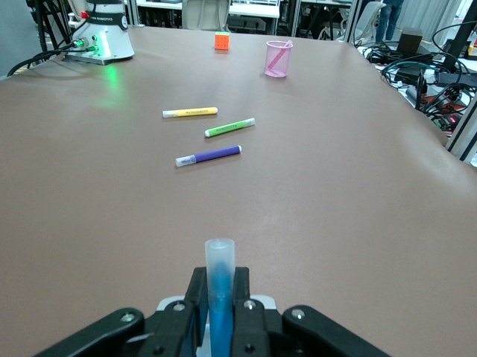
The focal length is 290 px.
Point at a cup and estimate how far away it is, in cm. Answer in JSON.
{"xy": [279, 50], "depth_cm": 93.1}
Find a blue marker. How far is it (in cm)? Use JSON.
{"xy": [219, 249], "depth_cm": 14.5}
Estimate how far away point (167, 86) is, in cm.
85.2
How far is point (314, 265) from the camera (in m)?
0.37
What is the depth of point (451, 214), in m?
0.47
